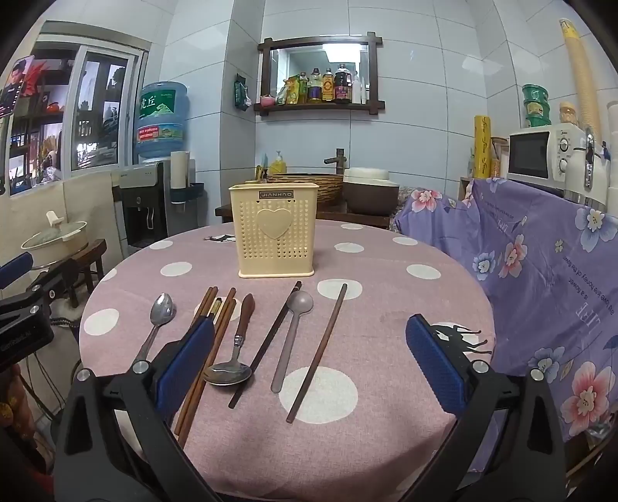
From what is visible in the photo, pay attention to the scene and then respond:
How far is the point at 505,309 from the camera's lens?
0.572 meters

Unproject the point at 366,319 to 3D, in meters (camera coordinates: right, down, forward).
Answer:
(0.073, 0.091, 0.290)

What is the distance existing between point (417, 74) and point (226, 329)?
1.538 meters

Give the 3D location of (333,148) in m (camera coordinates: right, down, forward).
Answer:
(0.140, -0.584, 1.281)

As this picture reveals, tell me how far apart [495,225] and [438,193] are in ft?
0.981

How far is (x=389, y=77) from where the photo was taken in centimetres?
105.8

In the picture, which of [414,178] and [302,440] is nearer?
[302,440]

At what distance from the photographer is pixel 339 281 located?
0.390 meters

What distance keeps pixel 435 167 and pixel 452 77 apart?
61.8 centimetres

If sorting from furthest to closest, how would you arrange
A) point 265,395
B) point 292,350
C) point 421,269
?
point 421,269 > point 292,350 > point 265,395

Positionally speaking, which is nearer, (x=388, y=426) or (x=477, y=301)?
(x=388, y=426)

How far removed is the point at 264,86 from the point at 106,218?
1173 millimetres

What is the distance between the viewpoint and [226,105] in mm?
983

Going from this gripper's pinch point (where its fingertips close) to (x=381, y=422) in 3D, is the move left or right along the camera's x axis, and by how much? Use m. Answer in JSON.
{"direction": "right", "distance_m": 0.058}

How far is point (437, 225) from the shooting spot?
2.660 ft

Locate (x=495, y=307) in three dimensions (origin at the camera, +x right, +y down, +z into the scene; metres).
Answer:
(0.652, 0.205, 0.627)

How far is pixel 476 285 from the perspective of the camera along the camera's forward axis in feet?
1.187

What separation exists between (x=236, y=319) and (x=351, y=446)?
0.207m

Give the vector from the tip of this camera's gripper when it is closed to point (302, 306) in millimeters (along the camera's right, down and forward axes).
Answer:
(-10, 39, 178)

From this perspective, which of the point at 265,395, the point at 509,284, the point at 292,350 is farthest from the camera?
the point at 509,284

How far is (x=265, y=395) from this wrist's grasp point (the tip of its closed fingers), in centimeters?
11.3

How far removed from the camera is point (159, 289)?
34.1 centimetres

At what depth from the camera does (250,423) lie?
149 mm

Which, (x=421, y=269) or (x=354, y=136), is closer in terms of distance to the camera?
(x=421, y=269)

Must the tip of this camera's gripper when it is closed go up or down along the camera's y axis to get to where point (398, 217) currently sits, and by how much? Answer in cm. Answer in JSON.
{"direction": "up", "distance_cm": 16.3}

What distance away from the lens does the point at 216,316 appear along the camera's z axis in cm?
29.0

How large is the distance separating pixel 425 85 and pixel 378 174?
812mm
